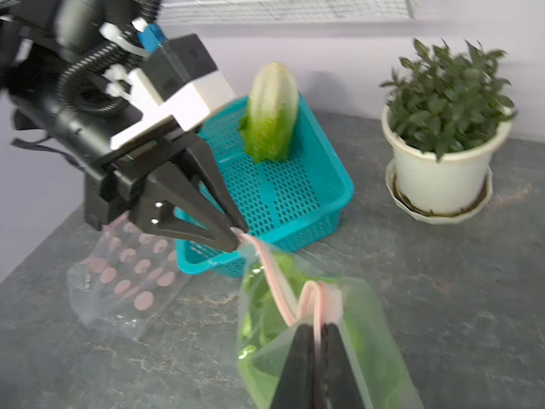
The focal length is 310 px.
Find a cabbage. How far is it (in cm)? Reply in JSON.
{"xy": [272, 105], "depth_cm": 57.5}
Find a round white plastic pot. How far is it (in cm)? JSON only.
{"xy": [440, 185], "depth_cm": 42.7}
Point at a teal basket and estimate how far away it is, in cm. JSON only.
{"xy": [290, 197], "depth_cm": 58.4}
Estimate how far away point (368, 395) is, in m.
0.09
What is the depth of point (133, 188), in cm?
20.2
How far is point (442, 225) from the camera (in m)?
0.48
